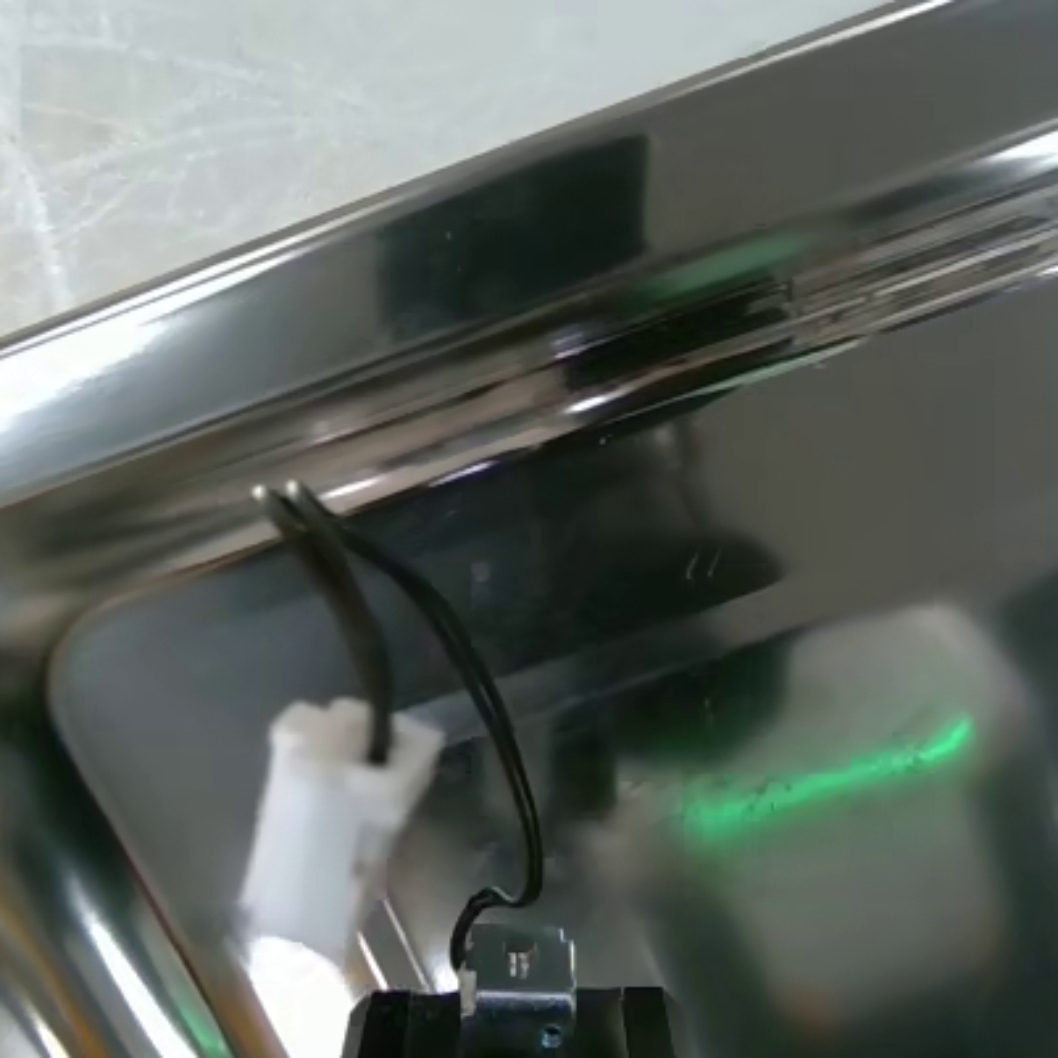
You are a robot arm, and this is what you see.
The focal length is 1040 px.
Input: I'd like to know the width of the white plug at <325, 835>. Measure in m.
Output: 0.017 m, roughly.
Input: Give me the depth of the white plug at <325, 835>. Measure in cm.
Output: 12.6 cm, roughly.
